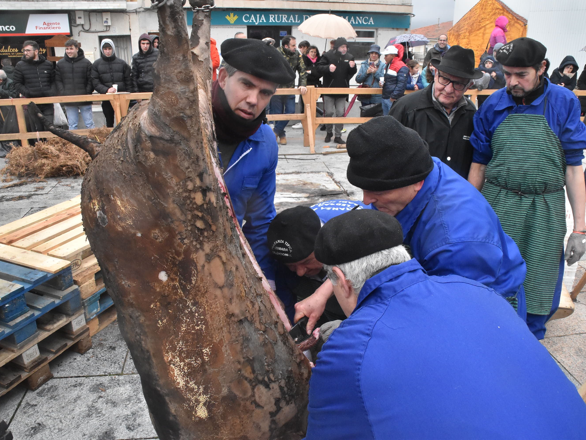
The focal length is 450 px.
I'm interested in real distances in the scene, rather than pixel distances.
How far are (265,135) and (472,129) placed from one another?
1482 millimetres

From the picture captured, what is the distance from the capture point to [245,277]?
148 centimetres

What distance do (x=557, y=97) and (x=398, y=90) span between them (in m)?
5.88

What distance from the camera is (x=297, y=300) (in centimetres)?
264

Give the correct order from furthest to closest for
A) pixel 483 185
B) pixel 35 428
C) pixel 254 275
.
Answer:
pixel 483 185 > pixel 35 428 > pixel 254 275

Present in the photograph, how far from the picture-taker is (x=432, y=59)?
292 cm

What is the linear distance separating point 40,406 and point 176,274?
1.90 meters

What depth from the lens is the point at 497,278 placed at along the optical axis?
5.84ft

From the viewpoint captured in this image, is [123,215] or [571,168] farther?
[571,168]

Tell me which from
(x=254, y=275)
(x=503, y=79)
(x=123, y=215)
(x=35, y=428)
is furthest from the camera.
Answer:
(x=503, y=79)

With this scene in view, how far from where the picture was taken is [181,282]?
1338mm

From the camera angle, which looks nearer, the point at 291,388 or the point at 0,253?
the point at 291,388

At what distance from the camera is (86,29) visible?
1641 centimetres

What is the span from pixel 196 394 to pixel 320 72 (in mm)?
8553

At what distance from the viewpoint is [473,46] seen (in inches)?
674

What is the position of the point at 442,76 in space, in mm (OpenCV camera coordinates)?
(967, -924, 2883)

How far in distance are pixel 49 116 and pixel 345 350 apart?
8.09 m

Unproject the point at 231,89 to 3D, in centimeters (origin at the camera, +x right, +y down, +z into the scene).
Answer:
(-29, -61, 210)

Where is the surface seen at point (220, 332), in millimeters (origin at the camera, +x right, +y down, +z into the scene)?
(-228, 352, 1407)

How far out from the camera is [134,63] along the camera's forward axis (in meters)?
8.30

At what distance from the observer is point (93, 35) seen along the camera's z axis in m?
16.6

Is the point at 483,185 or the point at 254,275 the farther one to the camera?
the point at 483,185

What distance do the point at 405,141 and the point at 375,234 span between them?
488 mm
